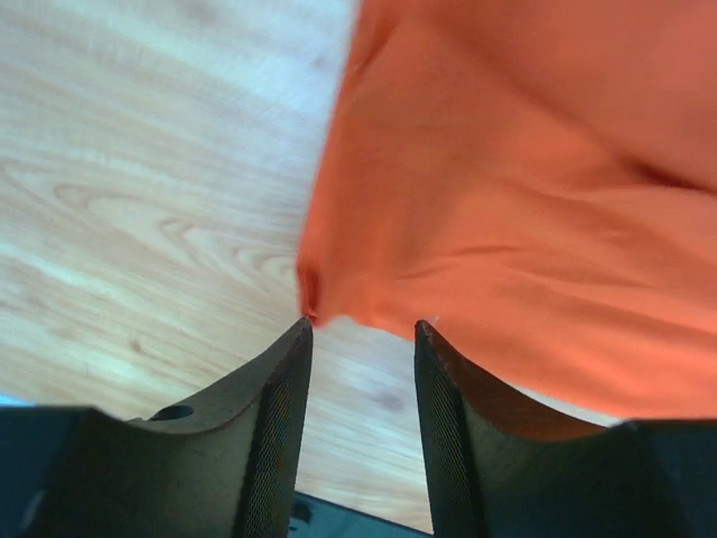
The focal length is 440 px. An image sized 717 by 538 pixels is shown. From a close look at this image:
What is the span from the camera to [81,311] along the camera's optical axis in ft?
0.691

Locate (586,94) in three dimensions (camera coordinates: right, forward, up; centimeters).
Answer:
(6.5, 12.8, 5.3)

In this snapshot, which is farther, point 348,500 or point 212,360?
point 348,500

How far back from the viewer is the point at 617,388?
0.195 metres

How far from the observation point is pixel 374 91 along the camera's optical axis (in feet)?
0.442

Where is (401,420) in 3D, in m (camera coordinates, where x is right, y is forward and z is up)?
(0.019, 0.229, -0.078)

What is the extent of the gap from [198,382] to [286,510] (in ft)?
0.488

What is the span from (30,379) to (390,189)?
243 mm

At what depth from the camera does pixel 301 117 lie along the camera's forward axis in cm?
14.3

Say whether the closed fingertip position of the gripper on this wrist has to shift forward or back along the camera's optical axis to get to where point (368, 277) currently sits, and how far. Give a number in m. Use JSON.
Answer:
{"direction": "forward", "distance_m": 0.026}

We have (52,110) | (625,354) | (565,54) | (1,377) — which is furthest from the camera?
(1,377)

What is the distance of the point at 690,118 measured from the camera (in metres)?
0.129

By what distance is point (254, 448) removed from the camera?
0.071m

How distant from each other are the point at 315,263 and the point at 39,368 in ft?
0.610

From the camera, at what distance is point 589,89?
0.128m

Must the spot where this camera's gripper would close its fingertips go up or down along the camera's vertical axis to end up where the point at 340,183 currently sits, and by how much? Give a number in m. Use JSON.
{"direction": "up", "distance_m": 0.052}

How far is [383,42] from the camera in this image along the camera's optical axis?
127mm

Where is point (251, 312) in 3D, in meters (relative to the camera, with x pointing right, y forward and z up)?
(-0.052, 0.197, -0.018)

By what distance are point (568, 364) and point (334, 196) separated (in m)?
0.126

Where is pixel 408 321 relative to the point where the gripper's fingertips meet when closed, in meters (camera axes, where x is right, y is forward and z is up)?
(0.019, 0.037, 0.000)

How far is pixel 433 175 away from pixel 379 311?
0.210ft

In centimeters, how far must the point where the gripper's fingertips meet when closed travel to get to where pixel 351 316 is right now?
4.0

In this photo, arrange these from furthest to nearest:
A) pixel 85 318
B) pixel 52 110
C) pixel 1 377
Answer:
pixel 1 377, pixel 85 318, pixel 52 110

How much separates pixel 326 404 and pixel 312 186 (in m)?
0.123

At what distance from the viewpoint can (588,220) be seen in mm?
151

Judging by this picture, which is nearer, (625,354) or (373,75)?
(373,75)

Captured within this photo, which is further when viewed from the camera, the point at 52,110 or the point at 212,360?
the point at 212,360
